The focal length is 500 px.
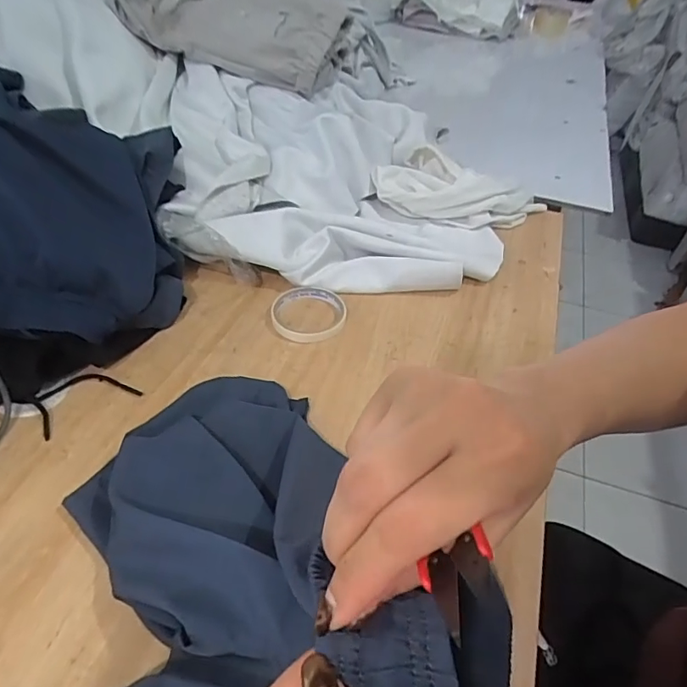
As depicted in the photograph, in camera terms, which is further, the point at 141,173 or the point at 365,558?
the point at 141,173

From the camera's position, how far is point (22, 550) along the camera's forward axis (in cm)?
39.0

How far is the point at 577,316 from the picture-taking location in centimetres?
183.5

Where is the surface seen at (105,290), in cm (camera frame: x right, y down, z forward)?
(-23.2, -5.2, 48.8)

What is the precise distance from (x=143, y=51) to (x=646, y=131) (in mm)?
2483

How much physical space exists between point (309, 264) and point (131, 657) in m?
0.44

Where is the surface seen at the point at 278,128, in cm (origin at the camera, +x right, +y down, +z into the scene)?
(-9.9, -32.7, 76.3)

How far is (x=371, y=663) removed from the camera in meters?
0.16

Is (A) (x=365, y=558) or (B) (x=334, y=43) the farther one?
(B) (x=334, y=43)

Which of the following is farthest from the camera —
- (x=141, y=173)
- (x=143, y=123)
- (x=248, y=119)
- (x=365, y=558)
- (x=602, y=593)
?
(x=248, y=119)

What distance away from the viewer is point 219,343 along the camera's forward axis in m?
0.56

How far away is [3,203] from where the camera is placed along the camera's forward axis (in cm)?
44.9

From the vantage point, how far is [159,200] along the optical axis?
623 mm

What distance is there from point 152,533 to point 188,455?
0.255ft

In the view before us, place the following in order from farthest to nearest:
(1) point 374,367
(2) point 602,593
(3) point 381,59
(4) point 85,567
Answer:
(3) point 381,59, (1) point 374,367, (2) point 602,593, (4) point 85,567

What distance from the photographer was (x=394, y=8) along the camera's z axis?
1.56 metres

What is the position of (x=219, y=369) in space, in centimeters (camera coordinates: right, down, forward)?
(-13.3, 2.8, 53.7)

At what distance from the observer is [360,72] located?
102.0 cm

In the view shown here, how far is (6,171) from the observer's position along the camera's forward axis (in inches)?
18.82

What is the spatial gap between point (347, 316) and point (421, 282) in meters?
0.11

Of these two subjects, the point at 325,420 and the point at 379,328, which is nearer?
the point at 325,420

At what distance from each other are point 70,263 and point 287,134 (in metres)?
0.41

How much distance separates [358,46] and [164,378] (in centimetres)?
83.7
